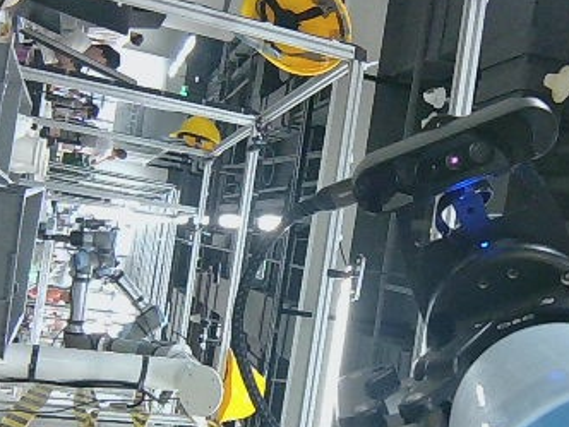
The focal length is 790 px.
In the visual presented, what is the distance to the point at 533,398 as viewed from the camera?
17.1 cm

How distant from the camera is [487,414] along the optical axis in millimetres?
185

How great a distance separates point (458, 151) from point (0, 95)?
2.041 metres

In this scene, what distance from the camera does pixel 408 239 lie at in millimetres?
346

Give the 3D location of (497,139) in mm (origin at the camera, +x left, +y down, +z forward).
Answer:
(-88, -31, 326)

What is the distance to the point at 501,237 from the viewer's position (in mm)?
320

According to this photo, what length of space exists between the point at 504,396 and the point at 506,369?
0.076 ft

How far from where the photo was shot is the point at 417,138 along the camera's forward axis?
33.5cm

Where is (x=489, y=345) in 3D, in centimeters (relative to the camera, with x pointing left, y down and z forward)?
(-7.2, 4.6, 27.1)

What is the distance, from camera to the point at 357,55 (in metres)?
1.846

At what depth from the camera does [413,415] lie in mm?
229

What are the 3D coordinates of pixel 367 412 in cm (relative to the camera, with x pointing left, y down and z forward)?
(-2.5, 6.1, 24.1)

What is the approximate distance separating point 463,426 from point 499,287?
0.377 ft

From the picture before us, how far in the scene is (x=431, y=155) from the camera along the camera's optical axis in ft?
1.082

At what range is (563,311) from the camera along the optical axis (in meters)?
0.264
